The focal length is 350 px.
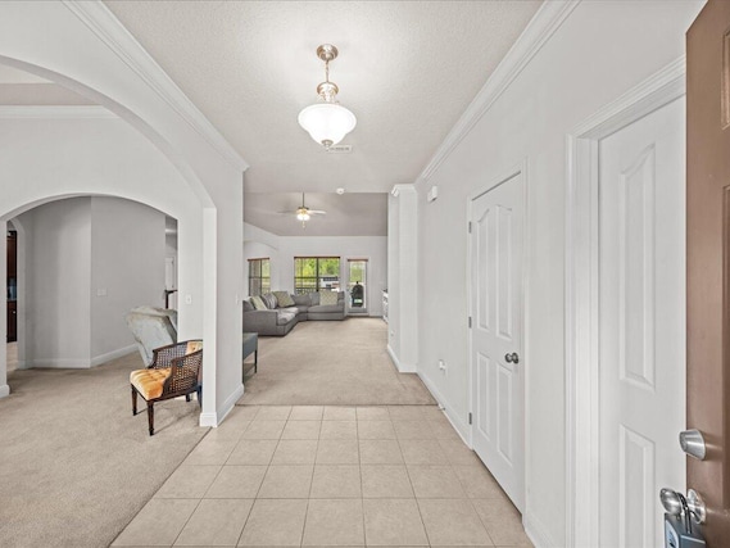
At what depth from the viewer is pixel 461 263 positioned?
3037mm

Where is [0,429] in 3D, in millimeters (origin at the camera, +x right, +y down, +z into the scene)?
(-3211, 1368, 2946)

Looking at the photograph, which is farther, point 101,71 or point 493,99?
point 493,99

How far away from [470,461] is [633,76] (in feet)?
8.15

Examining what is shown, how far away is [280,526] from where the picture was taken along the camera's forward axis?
1921 mm

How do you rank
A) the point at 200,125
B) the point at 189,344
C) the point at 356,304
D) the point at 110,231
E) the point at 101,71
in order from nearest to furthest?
1. the point at 101,71
2. the point at 200,125
3. the point at 189,344
4. the point at 110,231
5. the point at 356,304

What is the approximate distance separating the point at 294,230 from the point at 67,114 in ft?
23.6

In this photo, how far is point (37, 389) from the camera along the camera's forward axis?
3935 mm

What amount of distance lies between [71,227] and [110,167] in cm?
190

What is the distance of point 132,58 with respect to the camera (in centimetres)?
192

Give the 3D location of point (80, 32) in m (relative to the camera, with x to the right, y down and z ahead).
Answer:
(-1.33, -1.13, 1.58)

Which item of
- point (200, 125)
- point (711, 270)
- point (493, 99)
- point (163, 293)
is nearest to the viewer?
point (711, 270)

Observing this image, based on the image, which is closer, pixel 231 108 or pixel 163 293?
pixel 231 108

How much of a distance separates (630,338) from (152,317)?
420 centimetres

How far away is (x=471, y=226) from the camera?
2.79m

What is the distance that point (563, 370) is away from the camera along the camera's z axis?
1.64 m

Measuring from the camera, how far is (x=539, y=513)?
1.83 metres

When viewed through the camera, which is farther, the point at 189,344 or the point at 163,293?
the point at 163,293

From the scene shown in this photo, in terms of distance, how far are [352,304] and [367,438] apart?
8.60 metres

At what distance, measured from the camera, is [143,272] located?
606 centimetres

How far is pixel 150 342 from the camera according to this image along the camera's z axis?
3862 millimetres

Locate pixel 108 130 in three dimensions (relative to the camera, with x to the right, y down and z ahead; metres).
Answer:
(-2.83, -1.58, 3.75)

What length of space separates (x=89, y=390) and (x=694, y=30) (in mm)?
5379
